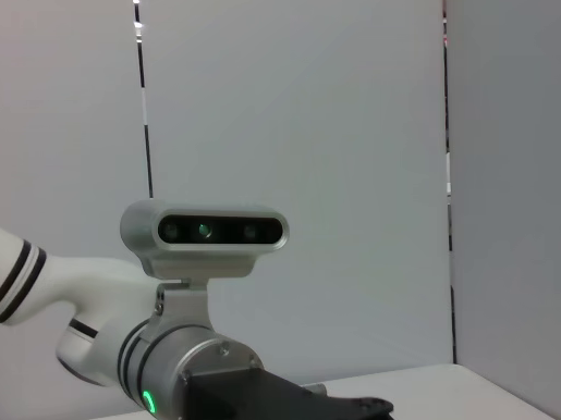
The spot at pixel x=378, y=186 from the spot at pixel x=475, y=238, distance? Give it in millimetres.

Estimated: 143 mm.

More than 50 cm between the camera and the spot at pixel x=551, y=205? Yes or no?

yes

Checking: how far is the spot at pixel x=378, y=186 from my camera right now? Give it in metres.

Roughly 0.883 m.

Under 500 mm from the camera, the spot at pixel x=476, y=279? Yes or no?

no

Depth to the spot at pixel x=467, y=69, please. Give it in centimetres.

Roughly 83.3 cm from the viewpoint.

